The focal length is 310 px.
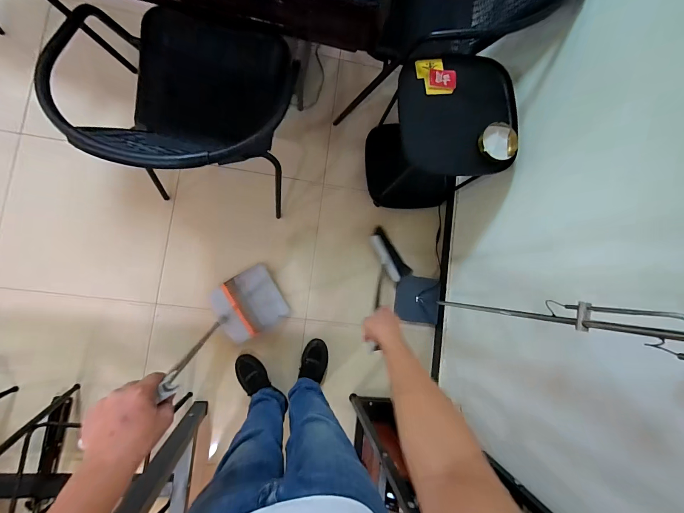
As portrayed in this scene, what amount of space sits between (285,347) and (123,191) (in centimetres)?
91.0

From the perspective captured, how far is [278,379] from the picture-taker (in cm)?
130.1

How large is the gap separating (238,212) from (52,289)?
79.0cm

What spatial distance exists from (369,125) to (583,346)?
3.915ft

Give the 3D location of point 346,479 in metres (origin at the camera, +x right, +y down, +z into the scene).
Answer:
(0.009, 0.406, 0.563)

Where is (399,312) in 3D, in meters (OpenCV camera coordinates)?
(0.260, 0.255, 1.398)

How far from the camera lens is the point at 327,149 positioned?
1440 mm

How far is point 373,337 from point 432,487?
27.0 cm

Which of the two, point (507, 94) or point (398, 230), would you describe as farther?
point (398, 230)

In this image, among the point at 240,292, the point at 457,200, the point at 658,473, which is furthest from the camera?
the point at 457,200

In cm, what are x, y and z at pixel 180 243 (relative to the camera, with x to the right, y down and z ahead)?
(-69.3, -5.8, 133.0)

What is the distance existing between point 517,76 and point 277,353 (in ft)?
4.72

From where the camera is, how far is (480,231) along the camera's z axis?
123.2 centimetres

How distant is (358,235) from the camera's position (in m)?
1.44

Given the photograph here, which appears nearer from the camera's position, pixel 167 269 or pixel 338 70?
pixel 167 269

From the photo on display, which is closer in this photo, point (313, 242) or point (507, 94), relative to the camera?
point (507, 94)

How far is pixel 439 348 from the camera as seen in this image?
1.37m

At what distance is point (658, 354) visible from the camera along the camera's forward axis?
54.6cm

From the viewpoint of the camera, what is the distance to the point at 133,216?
49.13 inches

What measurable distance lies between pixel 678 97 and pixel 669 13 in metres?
0.19

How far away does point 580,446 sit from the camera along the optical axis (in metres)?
0.71

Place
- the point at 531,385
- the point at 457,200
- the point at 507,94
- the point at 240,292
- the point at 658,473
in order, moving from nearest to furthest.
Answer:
the point at 658,473 < the point at 531,385 < the point at 507,94 < the point at 240,292 < the point at 457,200

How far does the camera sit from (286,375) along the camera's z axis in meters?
1.31
